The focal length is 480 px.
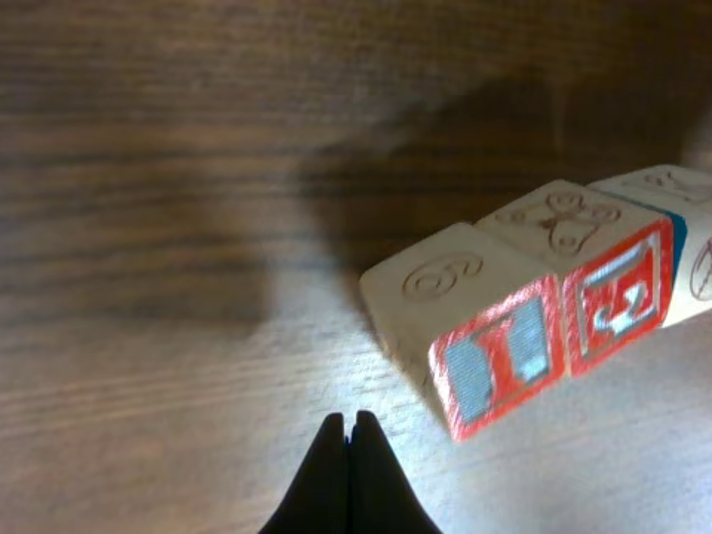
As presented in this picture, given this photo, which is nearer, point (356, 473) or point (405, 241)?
point (356, 473)

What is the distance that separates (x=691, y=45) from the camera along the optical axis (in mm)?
124

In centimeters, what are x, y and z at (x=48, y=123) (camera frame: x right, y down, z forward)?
(-5.0, -2.3, 7.7)

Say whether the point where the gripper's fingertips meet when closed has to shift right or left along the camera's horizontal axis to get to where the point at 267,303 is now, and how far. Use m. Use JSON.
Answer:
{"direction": "left", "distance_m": 0.018}

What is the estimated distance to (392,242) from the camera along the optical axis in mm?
112

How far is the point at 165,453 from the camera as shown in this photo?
110 millimetres

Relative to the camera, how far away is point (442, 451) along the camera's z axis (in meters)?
0.151

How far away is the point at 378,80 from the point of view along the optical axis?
95 mm

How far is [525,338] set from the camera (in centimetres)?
9.7

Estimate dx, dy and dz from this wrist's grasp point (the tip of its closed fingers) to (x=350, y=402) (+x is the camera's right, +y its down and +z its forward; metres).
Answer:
(0.000, 0.002, 0.032)

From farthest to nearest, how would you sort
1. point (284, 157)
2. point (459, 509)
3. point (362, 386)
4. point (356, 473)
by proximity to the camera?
point (459, 509) > point (362, 386) > point (284, 157) > point (356, 473)

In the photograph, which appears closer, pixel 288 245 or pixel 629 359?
pixel 288 245

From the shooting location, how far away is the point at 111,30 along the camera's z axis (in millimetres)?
75

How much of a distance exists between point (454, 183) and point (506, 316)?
0.036 meters

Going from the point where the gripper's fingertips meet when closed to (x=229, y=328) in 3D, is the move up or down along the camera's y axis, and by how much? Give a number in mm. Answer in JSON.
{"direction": "up", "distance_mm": 21}

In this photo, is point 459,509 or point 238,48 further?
point 459,509

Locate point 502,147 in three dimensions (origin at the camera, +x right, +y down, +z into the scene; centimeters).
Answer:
(3.4, -2.8, 11.3)

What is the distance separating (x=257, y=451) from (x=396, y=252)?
0.200 ft

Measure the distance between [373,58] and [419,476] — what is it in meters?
0.122

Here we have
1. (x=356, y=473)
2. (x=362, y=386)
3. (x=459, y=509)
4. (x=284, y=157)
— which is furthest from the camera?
(x=459, y=509)

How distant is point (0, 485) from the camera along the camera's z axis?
9.8 cm

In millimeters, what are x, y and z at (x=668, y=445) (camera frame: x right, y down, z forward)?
(139, 80, 213)

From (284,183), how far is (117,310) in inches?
1.60

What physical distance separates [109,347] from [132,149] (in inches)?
1.57

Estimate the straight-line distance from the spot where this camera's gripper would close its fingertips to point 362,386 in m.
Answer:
0.031

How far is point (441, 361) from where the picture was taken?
3.56 inches

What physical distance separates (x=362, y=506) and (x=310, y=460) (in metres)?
0.014
